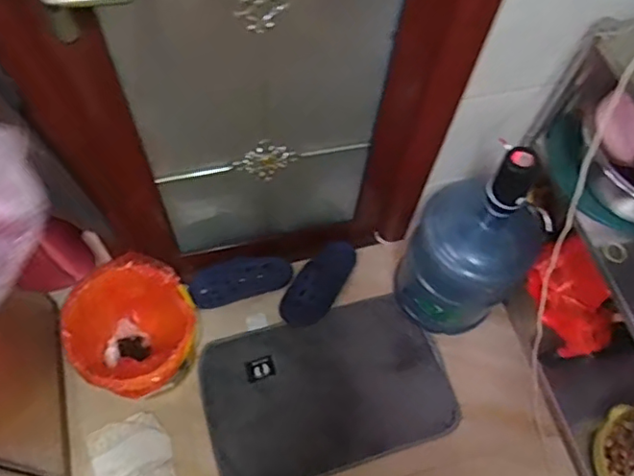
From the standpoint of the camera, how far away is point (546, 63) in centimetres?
109.7

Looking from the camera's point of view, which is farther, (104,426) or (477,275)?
(104,426)

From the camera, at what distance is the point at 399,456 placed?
4.552 feet

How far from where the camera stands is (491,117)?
1.242 m

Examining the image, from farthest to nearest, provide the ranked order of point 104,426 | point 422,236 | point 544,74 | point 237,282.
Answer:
point 237,282, point 104,426, point 422,236, point 544,74

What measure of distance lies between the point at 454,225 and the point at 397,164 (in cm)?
24.9

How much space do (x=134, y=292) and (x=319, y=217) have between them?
0.546 meters

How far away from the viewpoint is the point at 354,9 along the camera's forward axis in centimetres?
98.4

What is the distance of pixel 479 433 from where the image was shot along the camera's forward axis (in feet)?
4.540

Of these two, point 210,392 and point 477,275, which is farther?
point 210,392

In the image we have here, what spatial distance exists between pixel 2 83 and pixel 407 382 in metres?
1.105

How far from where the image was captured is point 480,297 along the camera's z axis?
4.162 ft

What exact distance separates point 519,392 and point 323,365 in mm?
503

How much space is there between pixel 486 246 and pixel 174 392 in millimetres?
808

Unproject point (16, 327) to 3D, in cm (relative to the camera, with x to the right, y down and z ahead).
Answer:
(-65.0, 19.4, 126.5)

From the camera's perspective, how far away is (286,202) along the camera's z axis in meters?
1.597

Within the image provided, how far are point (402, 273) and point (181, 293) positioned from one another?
54.4 cm

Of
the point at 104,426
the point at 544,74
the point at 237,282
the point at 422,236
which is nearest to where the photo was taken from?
the point at 544,74

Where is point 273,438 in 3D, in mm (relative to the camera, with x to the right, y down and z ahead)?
(-103, 471, 1374)

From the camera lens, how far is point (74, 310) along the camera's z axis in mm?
1252

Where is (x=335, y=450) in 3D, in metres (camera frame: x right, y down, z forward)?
(0.045, 0.506, 1.388)

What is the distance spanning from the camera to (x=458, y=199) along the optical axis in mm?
1292

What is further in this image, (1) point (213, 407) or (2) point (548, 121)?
(1) point (213, 407)
